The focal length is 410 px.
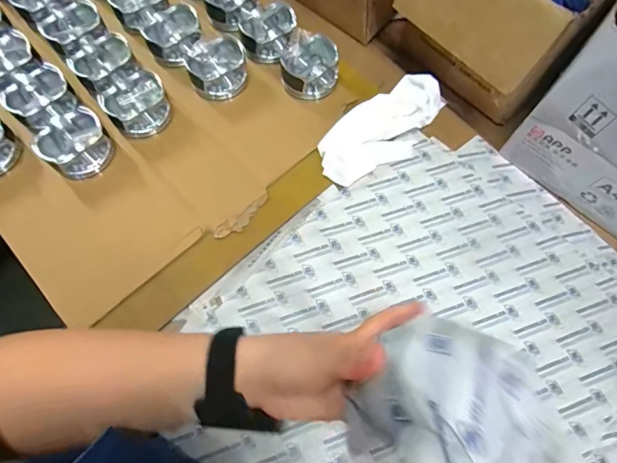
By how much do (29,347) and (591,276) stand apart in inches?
23.17

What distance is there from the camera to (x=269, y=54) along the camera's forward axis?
607mm

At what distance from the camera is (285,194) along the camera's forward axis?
544mm

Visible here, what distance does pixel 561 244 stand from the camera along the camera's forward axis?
52.2 centimetres

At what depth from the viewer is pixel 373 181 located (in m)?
0.550

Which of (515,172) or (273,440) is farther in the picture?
(515,172)

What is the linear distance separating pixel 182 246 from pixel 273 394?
0.282 meters

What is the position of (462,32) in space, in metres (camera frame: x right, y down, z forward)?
(0.179, -0.231, 0.482)

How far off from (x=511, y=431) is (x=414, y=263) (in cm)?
30.8

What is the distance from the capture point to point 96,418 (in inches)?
10.53

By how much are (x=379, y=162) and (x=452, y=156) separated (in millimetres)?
103

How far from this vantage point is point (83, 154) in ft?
1.729

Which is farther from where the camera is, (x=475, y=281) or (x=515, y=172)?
(x=515, y=172)

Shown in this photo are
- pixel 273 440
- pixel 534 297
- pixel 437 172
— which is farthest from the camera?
pixel 437 172

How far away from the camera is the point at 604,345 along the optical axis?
0.477 metres

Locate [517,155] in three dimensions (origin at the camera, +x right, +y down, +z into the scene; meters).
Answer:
(0.274, -0.100, 0.541)

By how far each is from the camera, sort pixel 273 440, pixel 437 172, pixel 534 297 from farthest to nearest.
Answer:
pixel 437 172 → pixel 534 297 → pixel 273 440

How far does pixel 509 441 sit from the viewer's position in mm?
210

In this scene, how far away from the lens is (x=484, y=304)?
1.619ft

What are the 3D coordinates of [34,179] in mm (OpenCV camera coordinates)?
(-362, -69, 551)

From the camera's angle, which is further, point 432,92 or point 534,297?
point 432,92

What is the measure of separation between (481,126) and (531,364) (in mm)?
337

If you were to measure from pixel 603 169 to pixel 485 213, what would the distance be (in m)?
0.134
